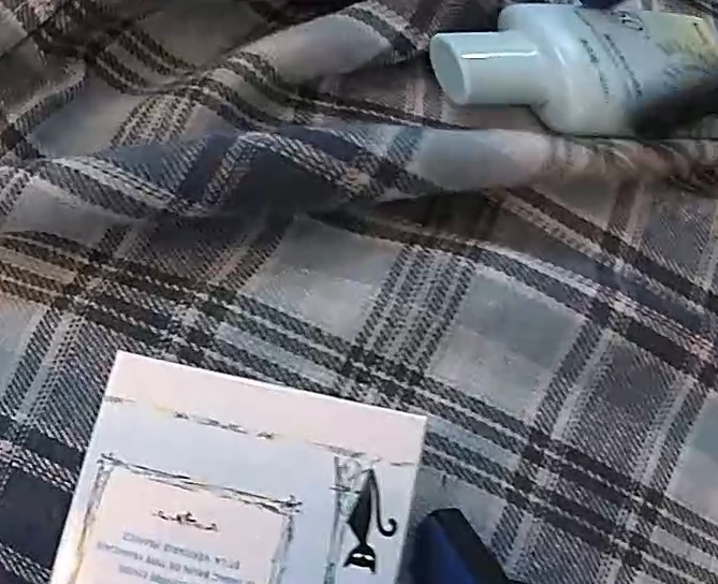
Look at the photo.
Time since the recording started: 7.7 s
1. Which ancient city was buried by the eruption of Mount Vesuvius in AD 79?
Pompeii
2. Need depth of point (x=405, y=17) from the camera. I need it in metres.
0.154 m
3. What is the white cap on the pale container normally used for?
It closes the container and keeps its contents from spilling out.
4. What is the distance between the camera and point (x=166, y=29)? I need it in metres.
0.144 m
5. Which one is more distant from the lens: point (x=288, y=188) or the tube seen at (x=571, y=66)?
the tube seen at (x=571, y=66)
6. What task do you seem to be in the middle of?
Possibly handling items on a cloth
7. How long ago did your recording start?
7.7 s
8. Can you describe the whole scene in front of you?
A wrinkled plaid cloth in grey, dark and brownish tones fills most of the view. A pale bottle or tube with a white cap lies at the top right, and a white card or box with a black cat drawing and upside-down printed text is at the bottom. A dark blue object is partly visible beside the card or box.
